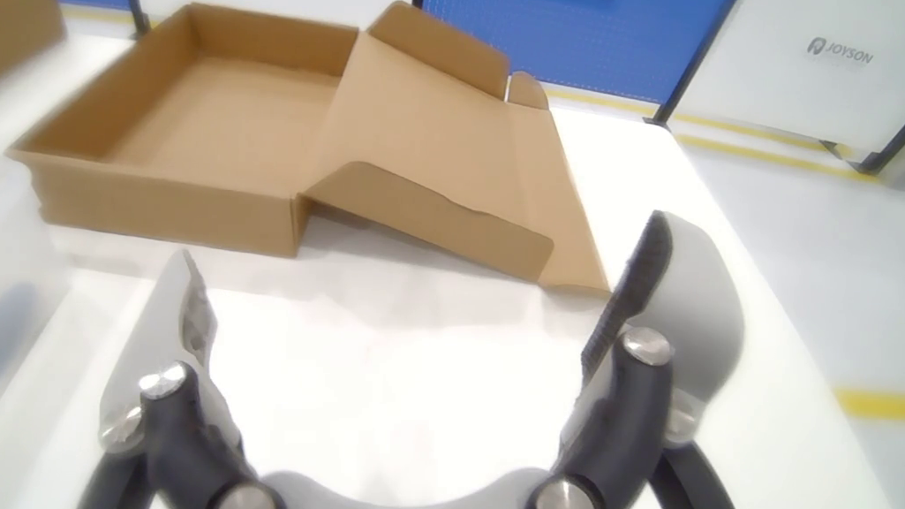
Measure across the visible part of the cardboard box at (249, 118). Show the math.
Actual size ≈ 48.9 cm
Edges: (76, 98), (562, 155)
Size in the image = √((562 - 76)² + (155 - 98)²) = 489 px
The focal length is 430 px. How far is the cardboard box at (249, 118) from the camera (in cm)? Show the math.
Distance = focal length × actual size / size in the image = 430 × 48.9 / 489 = 43.0 cm
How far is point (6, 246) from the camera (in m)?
0.228
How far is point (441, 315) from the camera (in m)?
0.325
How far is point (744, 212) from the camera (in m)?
2.002
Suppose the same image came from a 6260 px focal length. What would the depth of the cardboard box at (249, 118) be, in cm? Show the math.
Distance = focal length × actual size / size in the image = 6260 × 48.9 / 489 = 626.0 cm
